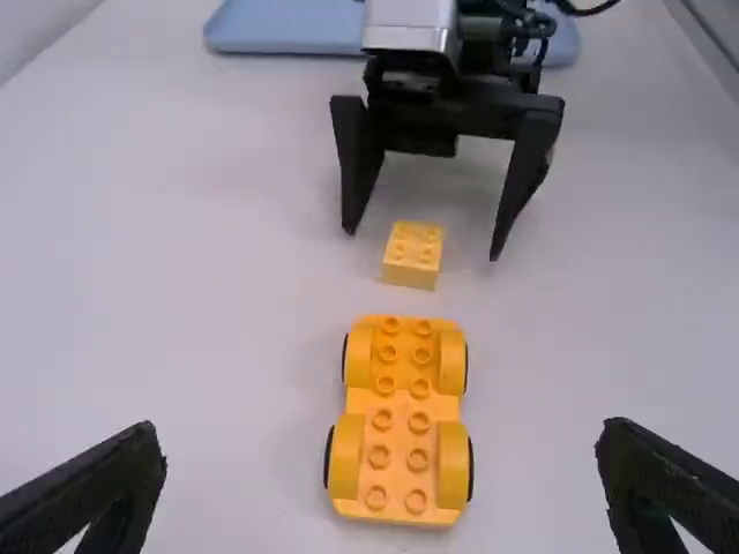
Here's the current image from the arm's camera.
[request] In the left-right direction, how far is the yellow block from the fingers? No need to be exact.
[reply] 2 centimeters right, more or less.
[request] Ignoring left-right and up-down, how far ahead of the fingers along the gripper's axis is the yellow block? No need to be exact.
[reply] Around 17 centimeters to go.
